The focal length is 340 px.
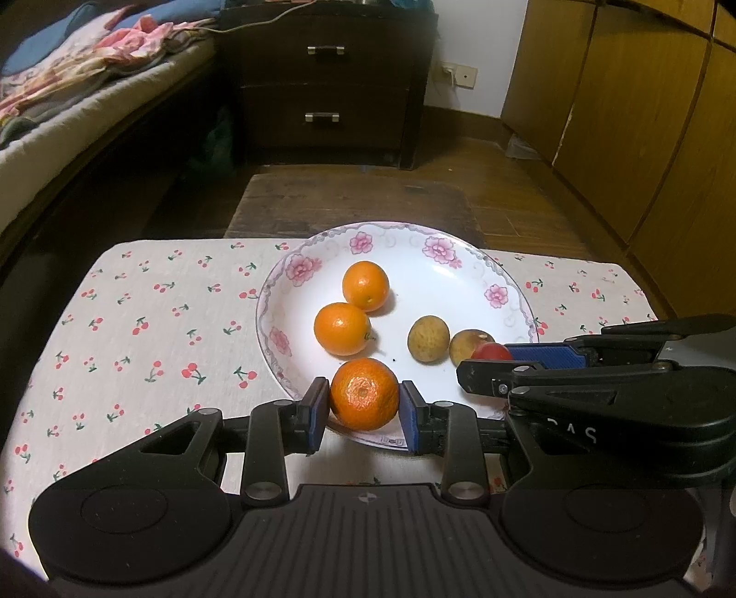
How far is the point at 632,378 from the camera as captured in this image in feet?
0.281

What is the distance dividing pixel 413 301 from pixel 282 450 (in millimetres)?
194

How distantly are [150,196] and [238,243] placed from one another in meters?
0.317

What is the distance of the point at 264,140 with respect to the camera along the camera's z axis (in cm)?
86.2

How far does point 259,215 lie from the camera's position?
0.346 m

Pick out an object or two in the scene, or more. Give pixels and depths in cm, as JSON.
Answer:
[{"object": "mandarin orange", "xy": [364, 399], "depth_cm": 14.2}, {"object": "dark nightstand", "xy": [324, 77], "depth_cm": 74.1}, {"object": "floral plate", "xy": [460, 285], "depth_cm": 26.5}, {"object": "cherry-print cloth", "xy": [152, 331], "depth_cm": 22.1}]

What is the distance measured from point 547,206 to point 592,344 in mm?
998

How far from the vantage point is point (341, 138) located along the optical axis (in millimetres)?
893

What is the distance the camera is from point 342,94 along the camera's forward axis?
78.3 cm

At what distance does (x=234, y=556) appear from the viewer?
42mm

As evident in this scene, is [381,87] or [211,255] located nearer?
[211,255]

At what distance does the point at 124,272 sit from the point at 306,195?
21.9 centimetres

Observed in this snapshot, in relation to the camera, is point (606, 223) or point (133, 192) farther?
point (606, 223)

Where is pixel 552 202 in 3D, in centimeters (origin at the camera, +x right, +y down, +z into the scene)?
(61.2, -35.8, 96.9)

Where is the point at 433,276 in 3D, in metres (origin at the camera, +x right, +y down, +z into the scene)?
(0.054, -0.028, 0.273)

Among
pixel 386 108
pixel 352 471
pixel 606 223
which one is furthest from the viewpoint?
pixel 386 108

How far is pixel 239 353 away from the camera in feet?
0.723

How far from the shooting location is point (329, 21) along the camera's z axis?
2.016 feet
